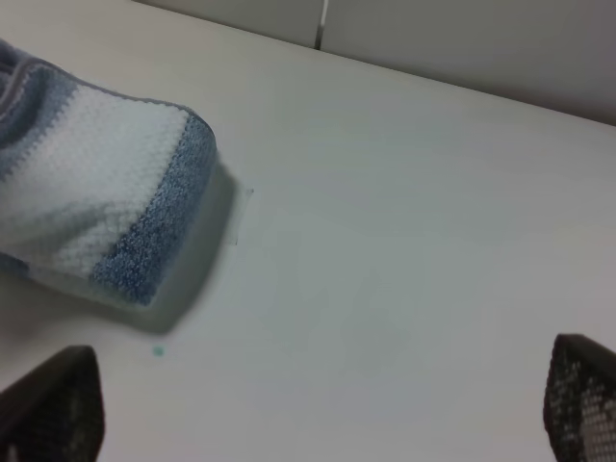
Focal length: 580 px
Q1. how far behind point (345,320), depth-wise, is point (369,95)?
A1. By about 0.190 m.

Q2. How far would I have to move to get from point (369,95) to point (578,70) in a straight line?
A2. Roughly 0.220 m in a straight line.

Q3. Tell me which of point (467,38) and point (167,234) is more distant from the lens.
A3. Point (467,38) is deeper.

Q4. Say the depth of point (207,334).
A4. 0.418 m from the camera.

Q5. Does the gap between the lens and point (555,160) exceed 0.8 m?
A5. No

